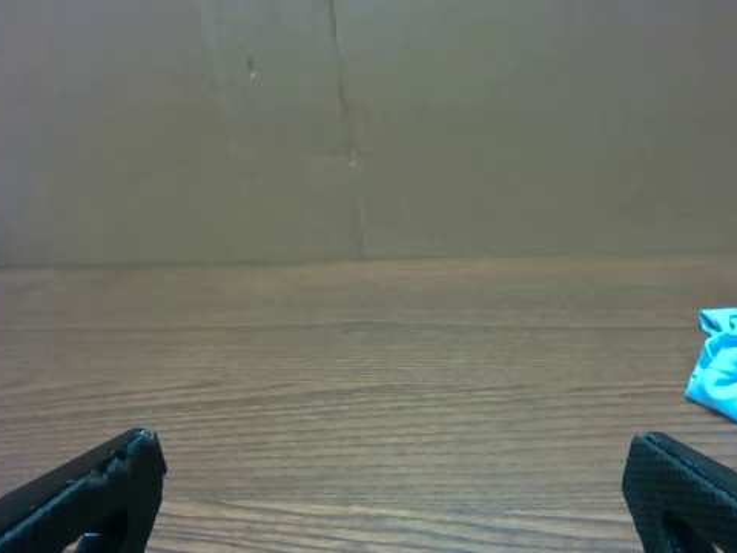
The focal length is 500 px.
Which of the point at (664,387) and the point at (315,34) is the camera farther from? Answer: point at (315,34)
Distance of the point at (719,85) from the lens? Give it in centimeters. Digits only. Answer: 49.0
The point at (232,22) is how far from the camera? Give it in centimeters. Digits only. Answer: 54.4
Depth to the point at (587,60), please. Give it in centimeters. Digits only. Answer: 50.2
